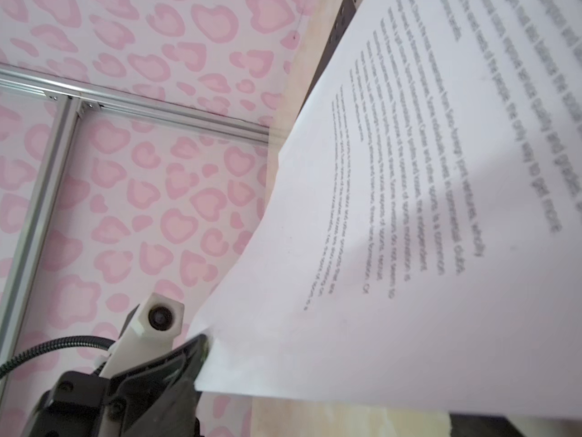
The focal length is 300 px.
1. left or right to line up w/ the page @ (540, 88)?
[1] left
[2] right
[2]
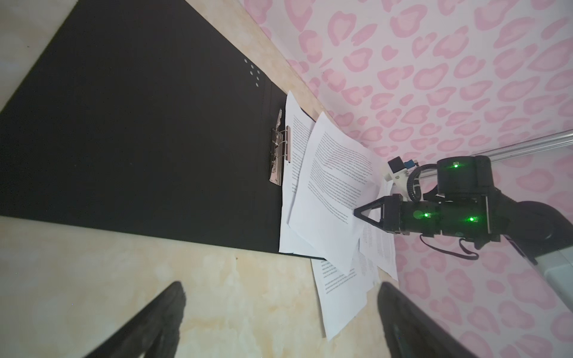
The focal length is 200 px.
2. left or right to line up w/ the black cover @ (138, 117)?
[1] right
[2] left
[2]
